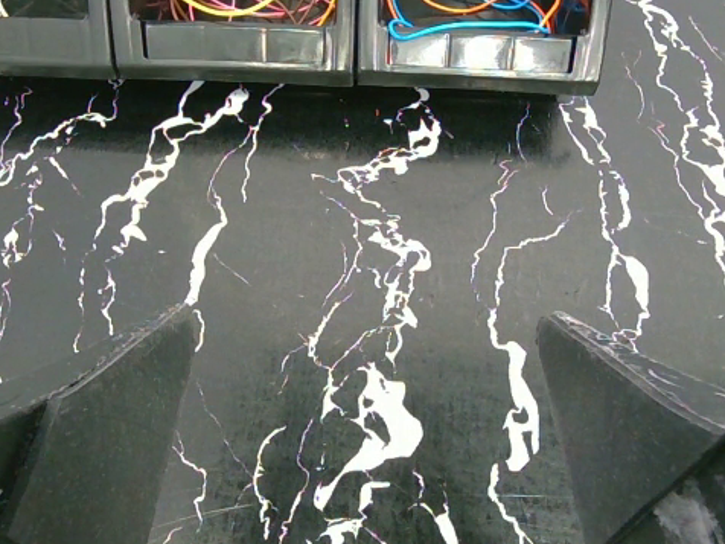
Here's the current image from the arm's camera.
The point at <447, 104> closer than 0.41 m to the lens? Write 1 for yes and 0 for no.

1

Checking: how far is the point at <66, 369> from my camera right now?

0.107 m

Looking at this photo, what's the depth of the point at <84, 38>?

0.291 m

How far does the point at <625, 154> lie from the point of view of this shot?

0.302 m

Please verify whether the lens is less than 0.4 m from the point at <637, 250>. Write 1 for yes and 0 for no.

1

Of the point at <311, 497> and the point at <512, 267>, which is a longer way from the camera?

The point at <512, 267>

